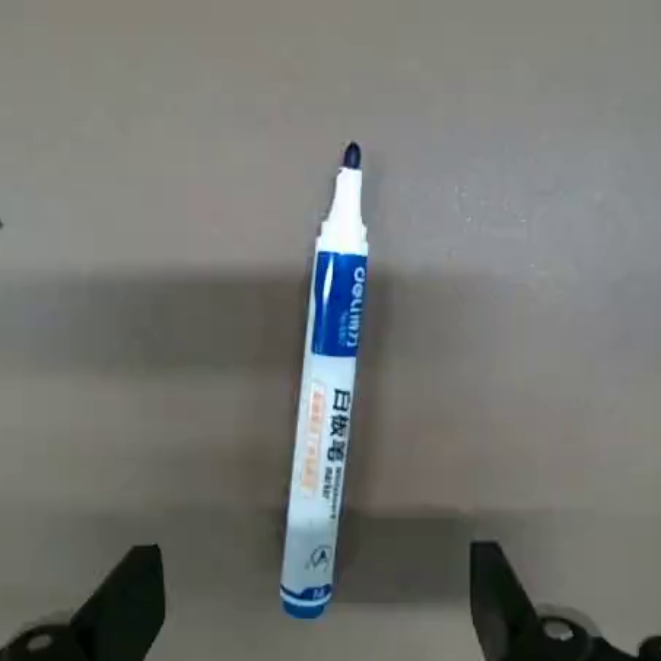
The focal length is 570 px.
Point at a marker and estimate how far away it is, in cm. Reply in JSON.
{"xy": [329, 396], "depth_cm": 15.8}
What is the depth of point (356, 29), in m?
0.16
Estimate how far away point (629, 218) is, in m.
0.16
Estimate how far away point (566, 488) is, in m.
0.17
